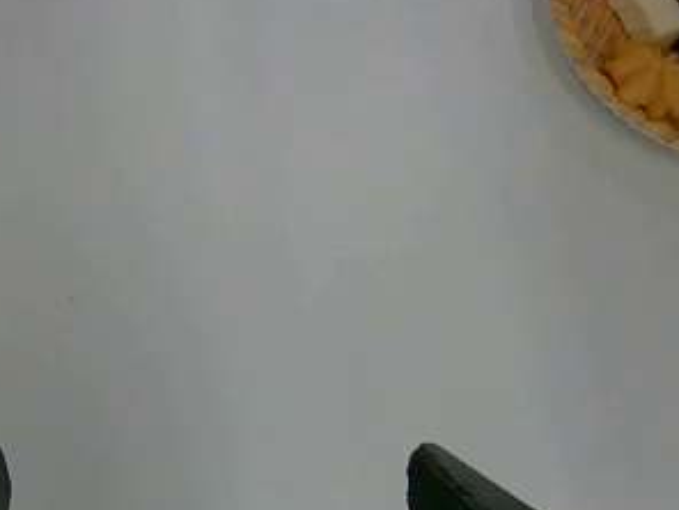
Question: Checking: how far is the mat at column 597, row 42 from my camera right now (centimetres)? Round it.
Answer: about 45 cm

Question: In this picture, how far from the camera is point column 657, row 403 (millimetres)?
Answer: about 408 mm

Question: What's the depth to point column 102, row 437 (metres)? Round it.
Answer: about 0.37 m

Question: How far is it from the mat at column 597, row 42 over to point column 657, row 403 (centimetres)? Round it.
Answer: about 17 cm

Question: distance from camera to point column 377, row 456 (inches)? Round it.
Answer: about 15 in

